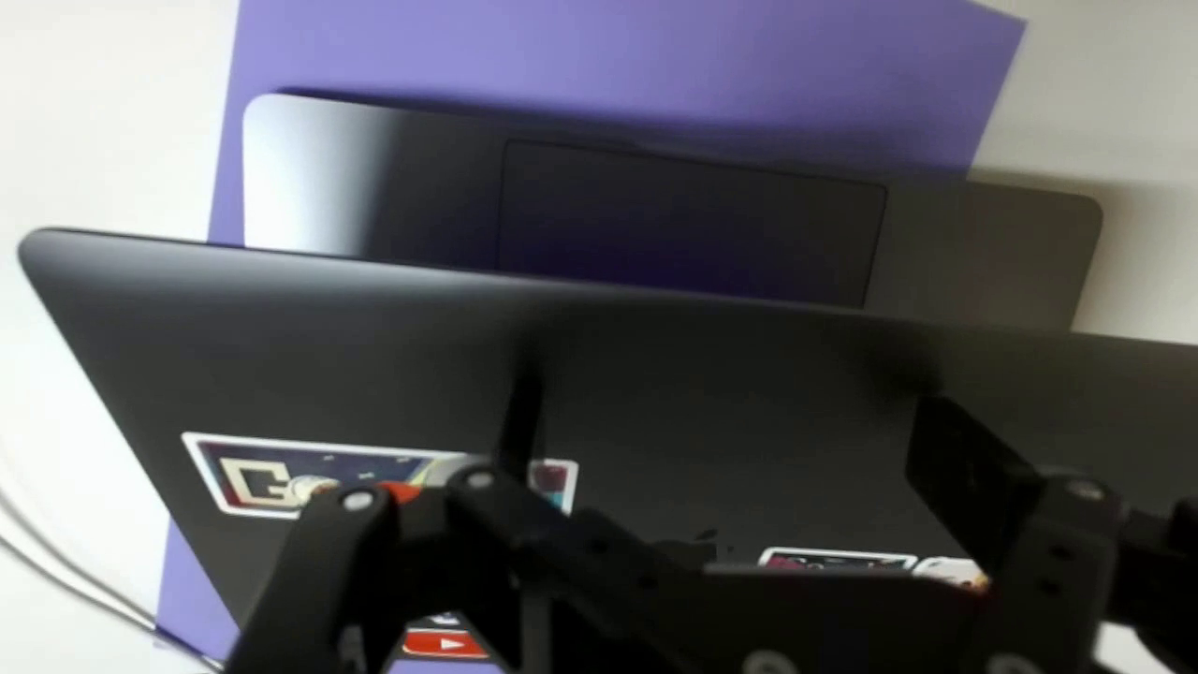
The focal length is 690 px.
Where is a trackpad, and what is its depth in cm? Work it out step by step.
Pixel: (689, 221)
Edge pixels: (500, 204), (874, 247)
Size in the image = sqrt((874 - 500)^2 + (247 - 204)^2) = 376 px
Actual size ≈ 13.7 cm
Distance = focal length * actual size / size in the image = 690 * 13.7 / 376 = 25.1 cm
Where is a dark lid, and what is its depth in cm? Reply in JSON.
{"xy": [711, 373], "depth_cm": 15.2}
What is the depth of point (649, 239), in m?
0.246
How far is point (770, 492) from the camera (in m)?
0.177
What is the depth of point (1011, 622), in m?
0.077
